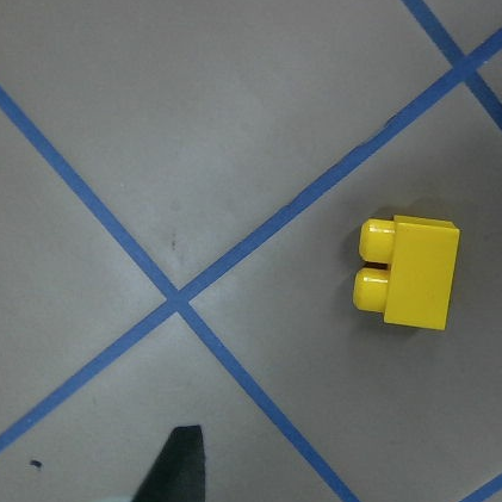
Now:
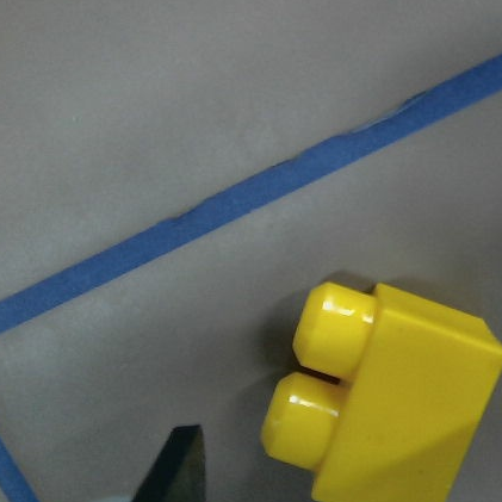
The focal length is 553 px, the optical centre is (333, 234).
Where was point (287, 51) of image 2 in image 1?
[324, 111]
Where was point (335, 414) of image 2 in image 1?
[386, 281]
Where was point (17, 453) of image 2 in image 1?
[230, 345]
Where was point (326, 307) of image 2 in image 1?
[371, 230]
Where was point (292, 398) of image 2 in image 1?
[365, 279]
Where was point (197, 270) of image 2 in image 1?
[302, 229]
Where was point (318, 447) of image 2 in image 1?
[382, 299]
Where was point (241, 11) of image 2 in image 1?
[297, 97]
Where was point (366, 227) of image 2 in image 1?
[382, 188]
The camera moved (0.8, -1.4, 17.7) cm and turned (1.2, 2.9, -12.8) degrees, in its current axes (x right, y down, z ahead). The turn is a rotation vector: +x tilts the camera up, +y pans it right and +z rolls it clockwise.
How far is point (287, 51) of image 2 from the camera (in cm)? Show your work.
Same point in image 1: (324, 111)
Lens distortion: small
Corrected for the turn = (324, 111) rotated by (-1.2, -2.9, 12.8) degrees = (322, 121)
Parallax in y = 121 − 51 = 70 px
Pixels from centre = 121 − 234 = -113 px
Depth = (focal length × move down − pixels from centre × move ahead) ÷ parallax = (553 × (-1.4) − (-113) × 17.7) ÷ 70 = (-774.2 − (-2000.1)) ÷ 70 = 1225.9 ÷ 70 = 17.5 cm
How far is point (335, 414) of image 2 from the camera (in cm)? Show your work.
Same point in image 1: (386, 281)
Lens distortion: small
Corrected for the turn = (386, 281) rotated by (-1.2, -2.9, 12.8) degrees = (345, 300)
Parallax in y = 300 − 414 = -114 px
Pixels from centre = 300 − 234 = 66 px
Depth = (focal length × move down − pixels from centre × move ahead) ÷ parallax = (553 × (-1.4) − 66 × 17.7) ÷ (-114) = (-774.2 − 1168.2) ÷ (-114) = -1942.4 ÷ (-114) = 17.0 cm
